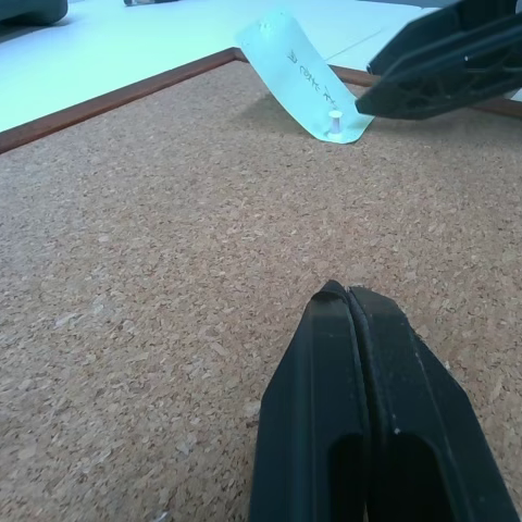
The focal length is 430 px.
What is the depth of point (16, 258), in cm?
13.8
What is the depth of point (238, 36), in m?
0.184
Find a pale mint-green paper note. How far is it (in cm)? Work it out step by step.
Location: (275, 46)
Opposite edges: (256, 22), (351, 141)
Apparent size = √((351 - 256)² + (141 - 22)²) = 152 px
Physical size ≈ 7.0 cm
Depth = focal length × physical size / apparent size = 430 × 7.0 / 152 = 19.8 cm
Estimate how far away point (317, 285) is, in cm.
12.8
